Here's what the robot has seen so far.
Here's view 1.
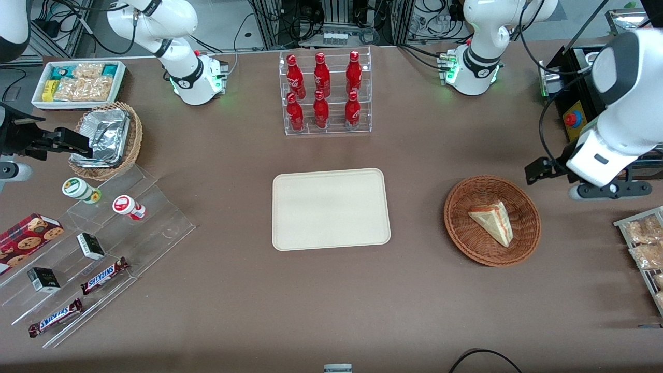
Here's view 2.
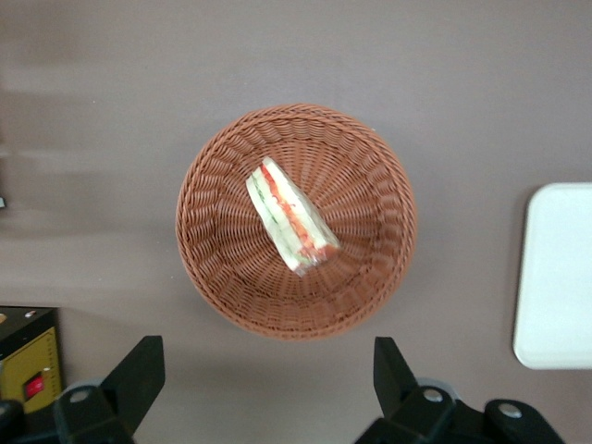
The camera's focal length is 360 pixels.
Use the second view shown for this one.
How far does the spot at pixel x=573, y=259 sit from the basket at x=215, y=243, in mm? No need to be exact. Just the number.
495
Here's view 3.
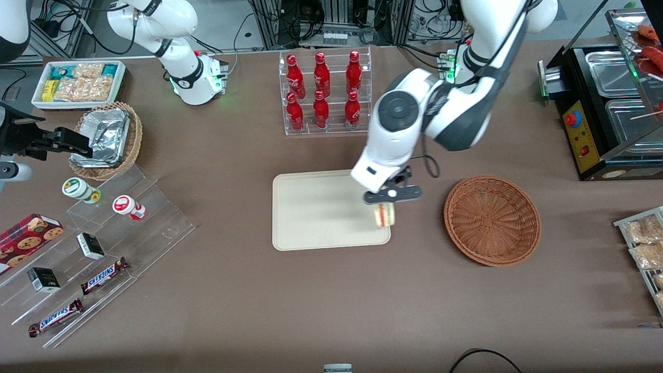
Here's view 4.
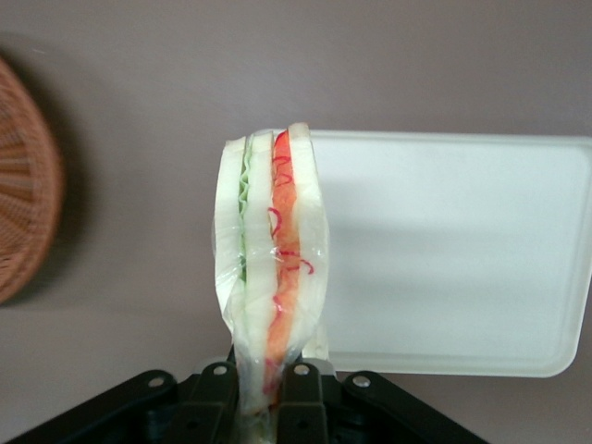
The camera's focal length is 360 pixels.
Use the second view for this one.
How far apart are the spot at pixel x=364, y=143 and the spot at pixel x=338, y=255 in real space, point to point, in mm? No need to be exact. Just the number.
153
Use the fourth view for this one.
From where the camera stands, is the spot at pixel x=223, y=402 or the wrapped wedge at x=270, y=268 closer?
spot at pixel x=223, y=402
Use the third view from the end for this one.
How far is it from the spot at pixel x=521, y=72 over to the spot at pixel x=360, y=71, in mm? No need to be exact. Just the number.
205
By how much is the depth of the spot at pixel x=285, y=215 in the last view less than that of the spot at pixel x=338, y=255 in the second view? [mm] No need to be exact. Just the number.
329
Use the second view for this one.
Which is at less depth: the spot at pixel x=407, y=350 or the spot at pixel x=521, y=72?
spot at pixel x=521, y=72
